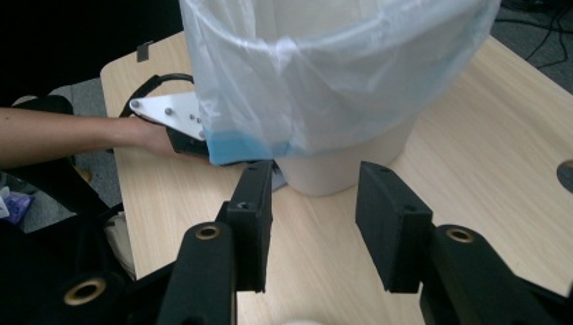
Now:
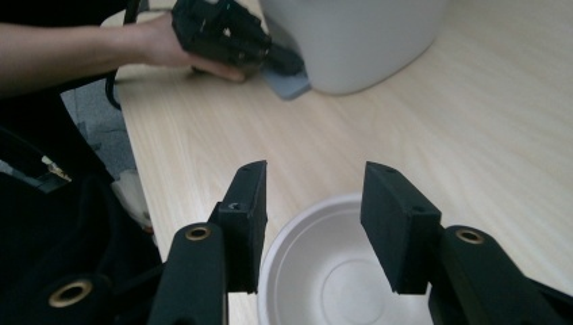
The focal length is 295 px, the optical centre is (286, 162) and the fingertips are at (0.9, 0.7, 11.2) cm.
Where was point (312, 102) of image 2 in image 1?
[288, 197]
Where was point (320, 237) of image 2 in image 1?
out of view
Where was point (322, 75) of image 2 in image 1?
[297, 175]
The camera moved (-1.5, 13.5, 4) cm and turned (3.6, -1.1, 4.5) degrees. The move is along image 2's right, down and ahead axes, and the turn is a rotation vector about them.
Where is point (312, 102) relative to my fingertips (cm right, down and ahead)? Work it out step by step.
In image 1: (288, 197)
Lens distortion: small
Corrected for the turn = (288, 197) rotated by (-3.6, 1.1, -4.5) degrees = (297, 215)
Shift in y = 215 - 102 = 113 px
Pixels from centre = 215 - 162 = 53 px
Depth = (focal length × move down - pixels from centre × move ahead) / shift = (295 × 13.5 - 53 × 4) / 113 = (3982.5 - 212) / 113 = 3770.5 / 113 = 33.4 cm
Right of the camera = (x - centre x) × depth / focal length = (312 - 286) × 33.4 / 295 = 2.9 cm
Down from the camera = (y - centre y) × depth / focal length = (102 - 162) × 33.4 / 295 = -6.8 cm
From the fingertips = (right, down, depth) - fingertips = (2.9, -6.8, 33.4) - (0.9, 0.7, 11.2) = (2.0, -7.5, 22.2) cm
Between the fingers? no
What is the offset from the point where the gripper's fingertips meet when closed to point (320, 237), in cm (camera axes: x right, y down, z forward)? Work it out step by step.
In image 1: out of view, so can't triangulate
Depth by eye ≈ 22.6 cm
Right of the camera = (x - centre x) × depth / focal length = (320 - 286) × 22.6 / 295 = 2.6 cm
Down from the camera = (y - centre y) × depth / focal length = (237 - 162) × 22.6 / 295 = 5.7 cm
From the fingertips = (right, down, depth) - fingertips = (2.6, 5.7, 22.6) - (0.9, 0.7, 11.2) = (1.7, 5.0, 11.4) cm
Between the fingers? no
